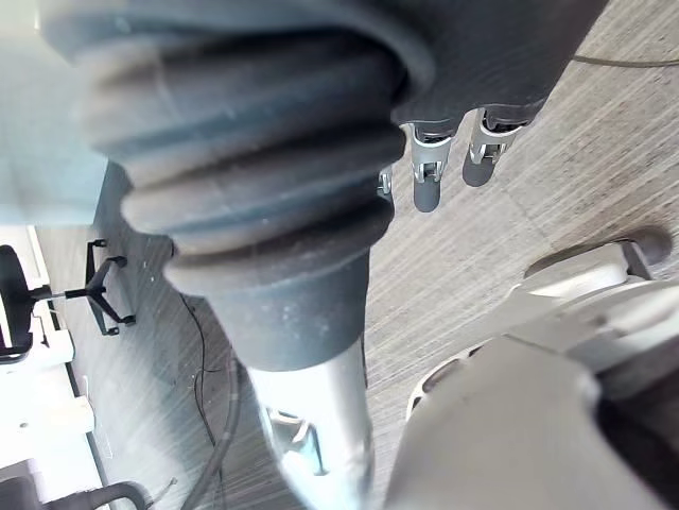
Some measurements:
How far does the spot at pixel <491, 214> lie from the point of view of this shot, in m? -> 0.582 meters
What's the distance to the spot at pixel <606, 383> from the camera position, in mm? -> 145 millimeters
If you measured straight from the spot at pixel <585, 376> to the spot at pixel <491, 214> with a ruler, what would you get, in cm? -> 50.2 centimeters
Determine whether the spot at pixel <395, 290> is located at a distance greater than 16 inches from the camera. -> yes
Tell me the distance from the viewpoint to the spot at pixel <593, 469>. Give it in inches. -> 4.0 inches
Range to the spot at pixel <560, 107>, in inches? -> 19.8 inches
